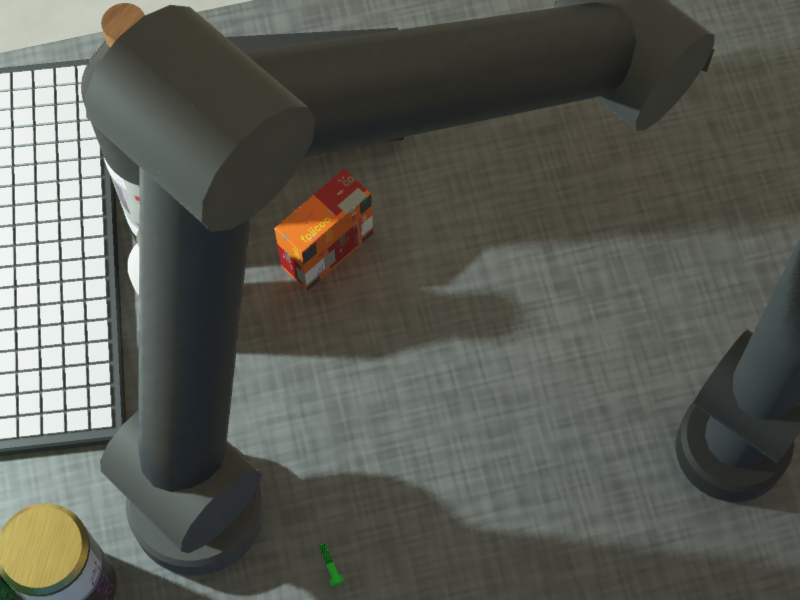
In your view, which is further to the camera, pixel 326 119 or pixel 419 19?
pixel 419 19

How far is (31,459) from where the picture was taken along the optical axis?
125.7 centimetres

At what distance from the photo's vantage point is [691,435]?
1223mm

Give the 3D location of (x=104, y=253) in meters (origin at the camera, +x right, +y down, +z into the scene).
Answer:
(-0.247, -0.039, 1.313)

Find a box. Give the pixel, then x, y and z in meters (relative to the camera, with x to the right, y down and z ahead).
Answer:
(325, 229), at (-0.060, -0.056, 1.253)

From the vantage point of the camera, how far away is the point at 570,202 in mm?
1345

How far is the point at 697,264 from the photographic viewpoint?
1.320 meters

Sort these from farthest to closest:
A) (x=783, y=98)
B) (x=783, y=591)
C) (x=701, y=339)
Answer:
(x=783, y=98)
(x=701, y=339)
(x=783, y=591)

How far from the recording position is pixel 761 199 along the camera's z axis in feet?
4.411

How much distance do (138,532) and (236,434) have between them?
0.118 m

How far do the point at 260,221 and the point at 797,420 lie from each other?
1.604 ft

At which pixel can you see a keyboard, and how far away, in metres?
(56,268), 1.305 metres

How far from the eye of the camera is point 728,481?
120.8cm

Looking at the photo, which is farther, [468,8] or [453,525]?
[468,8]

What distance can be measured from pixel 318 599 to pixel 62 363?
0.934 feet

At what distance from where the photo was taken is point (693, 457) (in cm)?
121.6

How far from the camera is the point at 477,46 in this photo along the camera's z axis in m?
0.906

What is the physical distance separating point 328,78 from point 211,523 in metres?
0.426

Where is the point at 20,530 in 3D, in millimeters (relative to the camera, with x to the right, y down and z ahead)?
(-268, 163, 1108)
